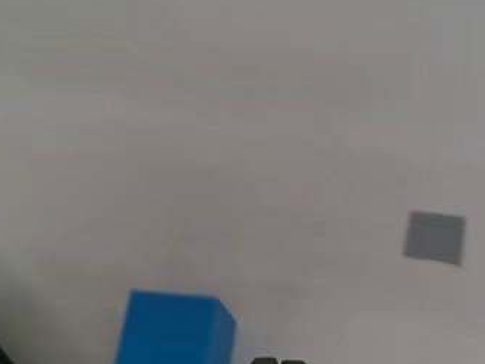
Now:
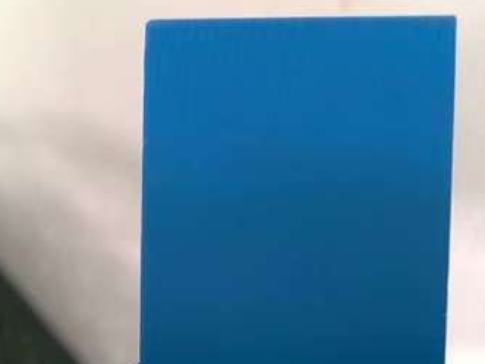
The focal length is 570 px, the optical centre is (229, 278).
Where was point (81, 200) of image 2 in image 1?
[48, 302]
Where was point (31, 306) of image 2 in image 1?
out of view
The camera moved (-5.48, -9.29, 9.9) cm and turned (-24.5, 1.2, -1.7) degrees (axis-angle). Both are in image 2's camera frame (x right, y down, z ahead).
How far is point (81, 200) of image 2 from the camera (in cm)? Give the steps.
In image 1: (48, 302)
Lens distortion: small
With the camera's turn undone = (48, 302) rotated by (24.5, -1.2, 1.7) degrees = (23, 40)
Disparity in y = 40 - 200 = -160 px
Pixels from centre = 40 - 278 = -238 px
Depth = (focal length × move down - pixels from centre × move ahead) / disparity = (570 × (-9.29) - (-238) × 9.9) / (-160) = (-5295.3 - (-2356.2)) / (-160) = -2939.1 / (-160) = 18.4 cm
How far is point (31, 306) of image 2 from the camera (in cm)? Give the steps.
In image 1: out of view, so can't triangulate
Estimated depth ≈ 18.5 cm
